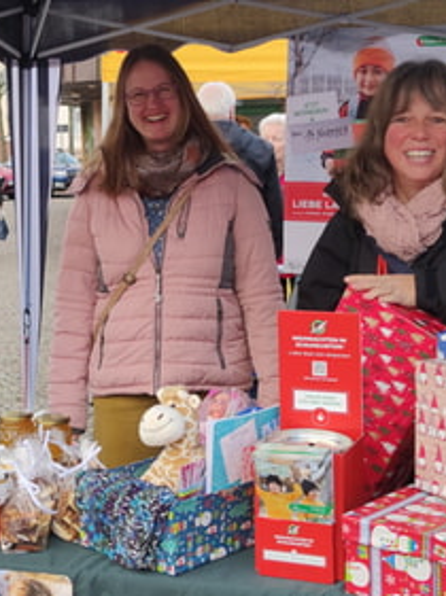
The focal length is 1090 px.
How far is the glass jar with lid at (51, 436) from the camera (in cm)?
237.7
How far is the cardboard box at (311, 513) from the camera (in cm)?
187.5
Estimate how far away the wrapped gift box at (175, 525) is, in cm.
196.4
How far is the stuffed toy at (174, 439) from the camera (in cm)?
201.8
